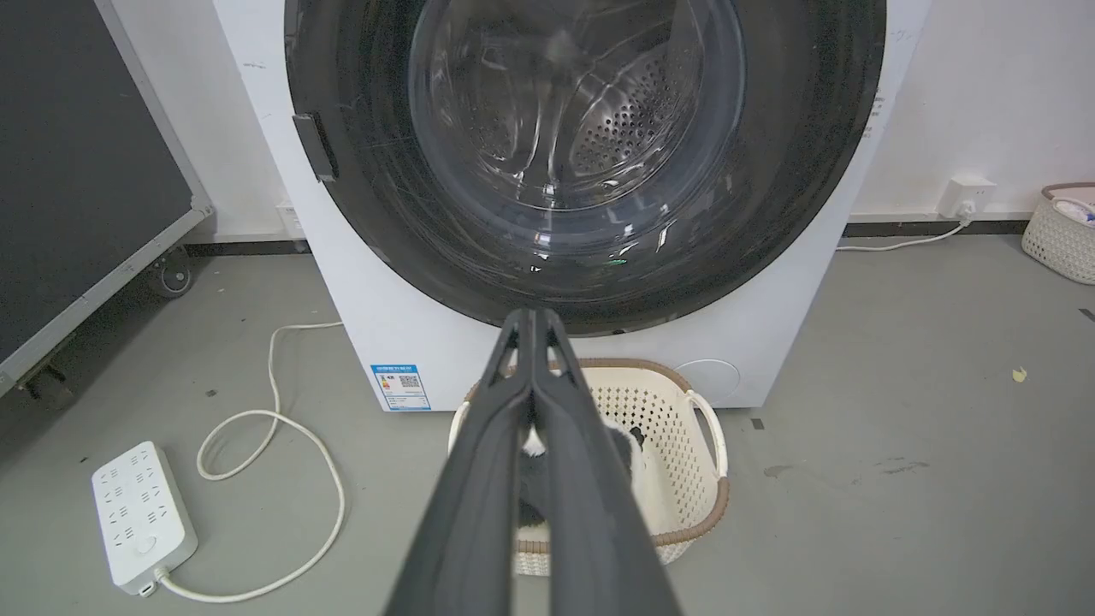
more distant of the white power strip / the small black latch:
white power strip
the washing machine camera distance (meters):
0.508
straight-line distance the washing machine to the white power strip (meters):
0.481
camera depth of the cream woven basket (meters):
0.532
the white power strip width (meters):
0.116
